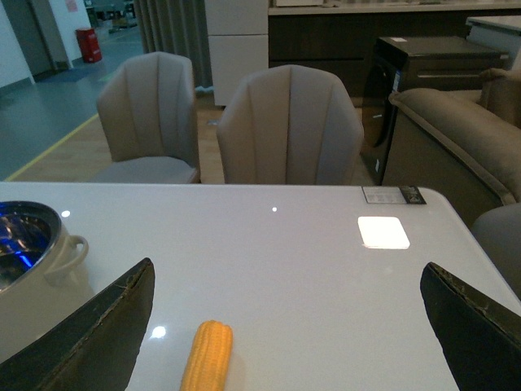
**Question:** How far left or right should I steer the arm to line up with the pot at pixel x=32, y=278 in centimeters? No need to be exact. Write numbers in words.
**Answer:** left by twenty-eight centimetres

**Question:** Left of the end effector or right of it, where's the corn?
**Answer:** left

**Question:** What is the up/down distance the TCP must travel in the tool frame to align with the corn in centimeters? No need to be exact. Write numbers in words.
**Answer:** down by twenty-eight centimetres

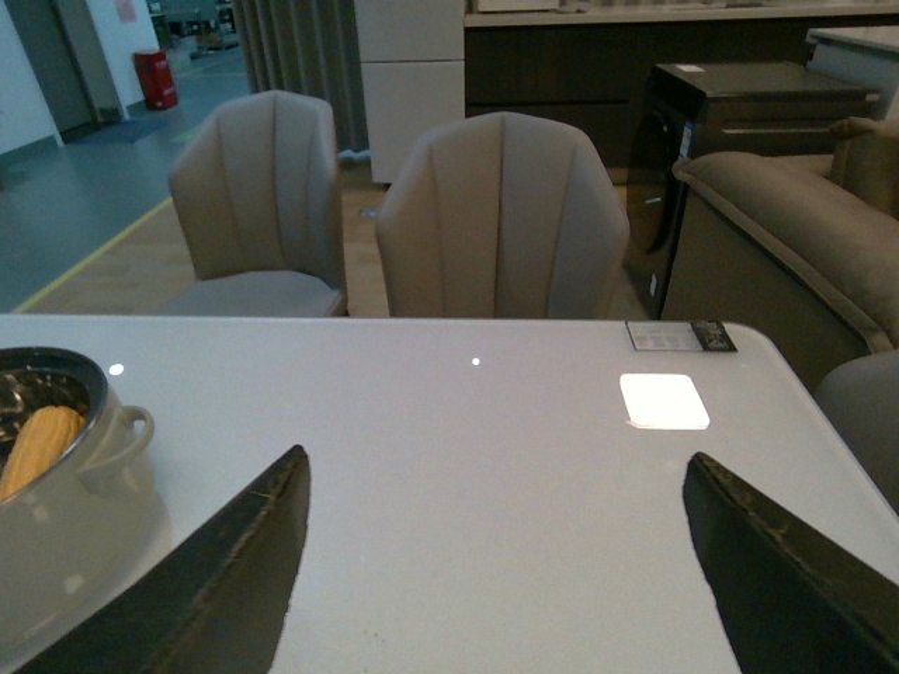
**Question:** How far left or right should I steer the arm to line up with the pot at pixel x=70, y=506 in centimeters? No need to be exact. Write numbers in words.
**Answer:** left by twenty-eight centimetres

**Question:** What is the up/down distance the TCP must travel in the tool frame to align with the pot at pixel x=70, y=506 in centimeters? No need to be exact. Write numbers in words.
**Answer:** down by twenty-three centimetres

